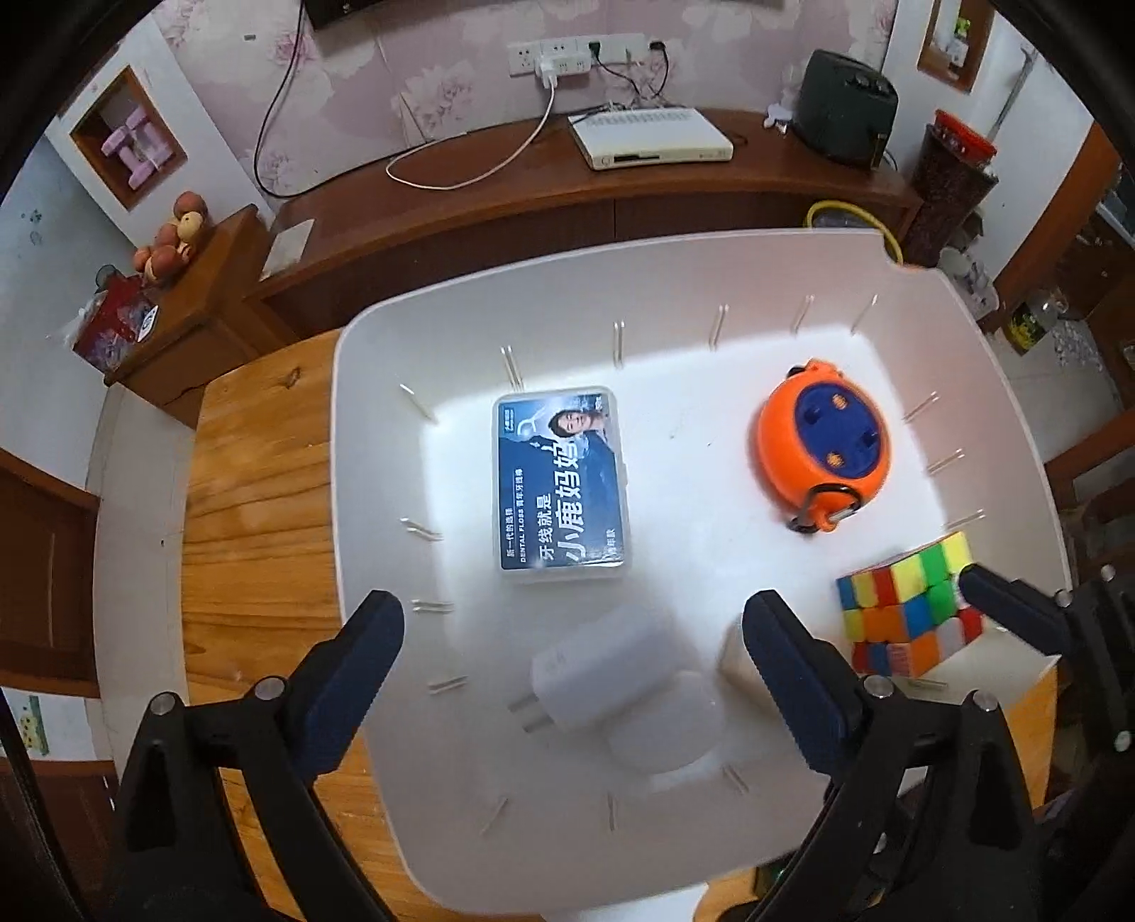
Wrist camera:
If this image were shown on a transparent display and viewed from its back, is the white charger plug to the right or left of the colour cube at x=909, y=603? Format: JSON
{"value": "right"}
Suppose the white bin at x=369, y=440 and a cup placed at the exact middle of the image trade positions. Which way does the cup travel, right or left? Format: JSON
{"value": "left"}
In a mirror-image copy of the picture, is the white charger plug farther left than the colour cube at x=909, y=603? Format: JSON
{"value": "no"}
